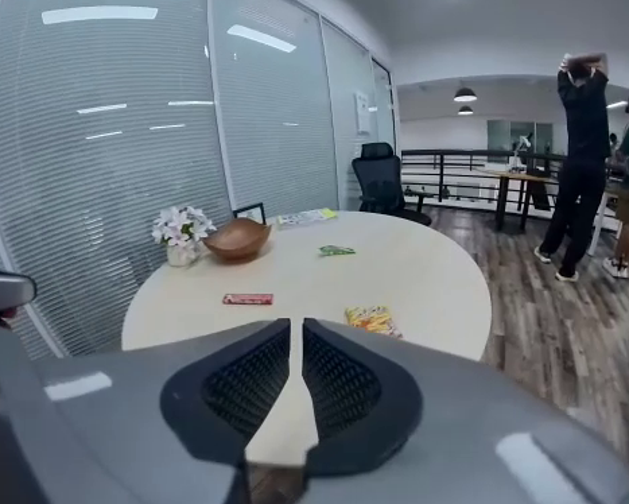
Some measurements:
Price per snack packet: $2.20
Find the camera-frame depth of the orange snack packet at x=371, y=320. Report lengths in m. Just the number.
0.336
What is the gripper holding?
Nothing, it's empty
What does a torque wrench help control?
How tightly a bolt is turned
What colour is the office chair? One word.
Black
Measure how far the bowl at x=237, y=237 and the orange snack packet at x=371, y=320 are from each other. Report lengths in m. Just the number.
0.574
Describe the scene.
A gripper faces a pale round table in an office, with a brown bowl, white flowers and a few small colourful packets on it. Behind the table are glass partitions with blinds and a black office chair. On the right, a person in dark clothes stands on a wood-look floor with their arms raised to their head.
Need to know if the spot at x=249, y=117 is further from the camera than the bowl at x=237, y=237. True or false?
true
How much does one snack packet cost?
One snack packet costs $2.20.
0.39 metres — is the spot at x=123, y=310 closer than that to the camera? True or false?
false
